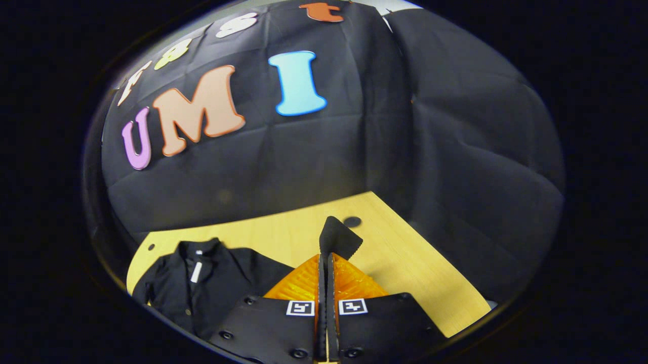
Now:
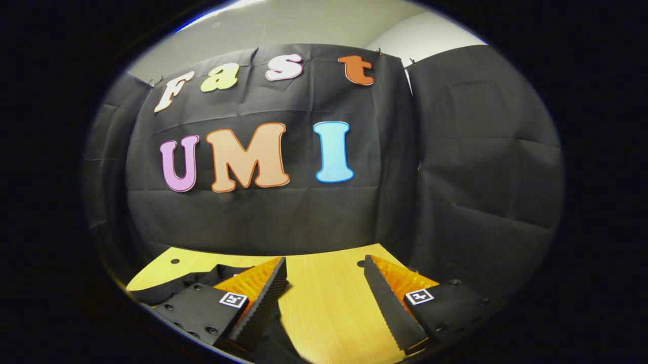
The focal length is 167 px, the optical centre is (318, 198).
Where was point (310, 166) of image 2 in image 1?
[267, 100]
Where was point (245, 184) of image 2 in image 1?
[195, 138]
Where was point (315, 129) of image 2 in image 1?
[271, 62]
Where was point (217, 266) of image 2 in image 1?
[180, 243]
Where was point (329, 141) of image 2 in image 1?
[290, 71]
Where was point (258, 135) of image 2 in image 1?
[203, 83]
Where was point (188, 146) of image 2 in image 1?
[140, 120]
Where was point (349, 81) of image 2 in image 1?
[312, 20]
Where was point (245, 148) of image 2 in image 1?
[190, 100]
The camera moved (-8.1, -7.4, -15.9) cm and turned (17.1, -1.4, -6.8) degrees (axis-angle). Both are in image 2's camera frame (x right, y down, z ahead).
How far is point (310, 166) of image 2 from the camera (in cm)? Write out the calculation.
Match in image 1: (267, 100)
Lens distortion: too large to triangulate
Depth ≈ 68.8 cm
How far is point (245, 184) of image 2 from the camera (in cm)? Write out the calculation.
Match in image 1: (195, 138)
Lens distortion: too large to triangulate
Depth ≈ 65.9 cm
